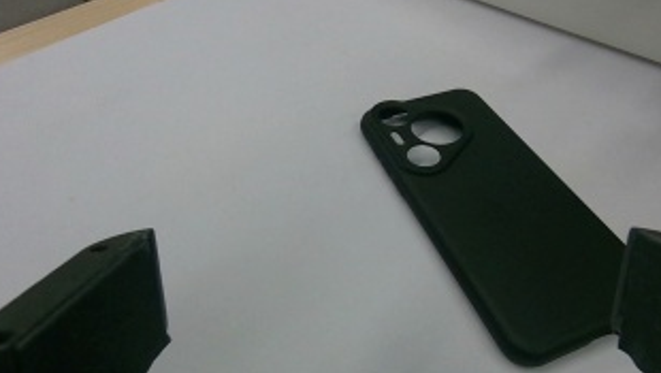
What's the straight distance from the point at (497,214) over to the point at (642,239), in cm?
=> approximately 15.0 cm
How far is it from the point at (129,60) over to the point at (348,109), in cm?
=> approximately 16.5 cm
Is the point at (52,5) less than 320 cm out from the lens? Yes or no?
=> yes
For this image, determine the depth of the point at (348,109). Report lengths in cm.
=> approximately 29.3 cm
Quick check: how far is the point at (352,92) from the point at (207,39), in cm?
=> approximately 12.8 cm
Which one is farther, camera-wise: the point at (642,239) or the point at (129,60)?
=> the point at (129,60)
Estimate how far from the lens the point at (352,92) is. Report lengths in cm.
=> approximately 30.6 cm
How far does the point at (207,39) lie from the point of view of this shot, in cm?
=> approximately 35.7 cm
